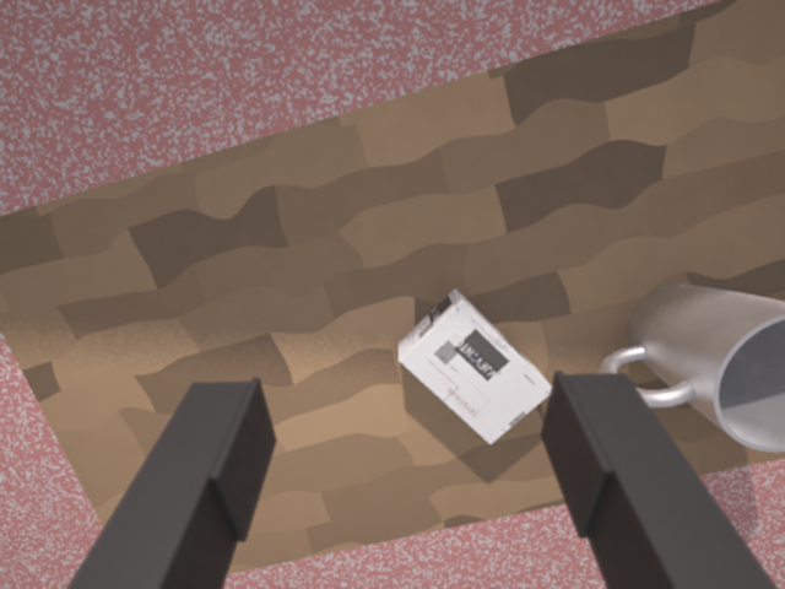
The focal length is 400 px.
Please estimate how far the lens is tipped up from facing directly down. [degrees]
14
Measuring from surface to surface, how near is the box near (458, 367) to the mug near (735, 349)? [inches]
1.2
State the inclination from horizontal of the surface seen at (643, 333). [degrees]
84
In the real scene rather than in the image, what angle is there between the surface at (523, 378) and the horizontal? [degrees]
0
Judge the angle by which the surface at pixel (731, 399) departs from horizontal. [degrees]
86
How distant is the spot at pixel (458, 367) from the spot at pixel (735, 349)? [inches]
6.0
